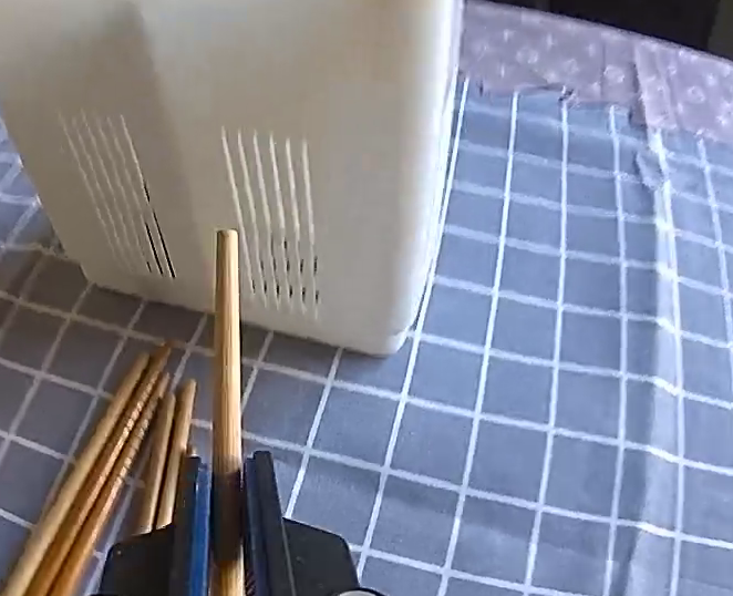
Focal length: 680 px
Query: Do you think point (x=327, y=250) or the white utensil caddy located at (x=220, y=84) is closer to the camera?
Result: white utensil caddy located at (x=220, y=84)
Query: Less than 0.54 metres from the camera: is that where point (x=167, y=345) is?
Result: Yes.
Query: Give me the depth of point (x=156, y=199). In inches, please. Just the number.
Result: 7.9
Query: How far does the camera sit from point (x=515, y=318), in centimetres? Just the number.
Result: 25.1
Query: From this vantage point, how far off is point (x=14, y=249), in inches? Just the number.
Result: 10.5
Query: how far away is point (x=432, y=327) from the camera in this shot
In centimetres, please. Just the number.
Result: 24.8
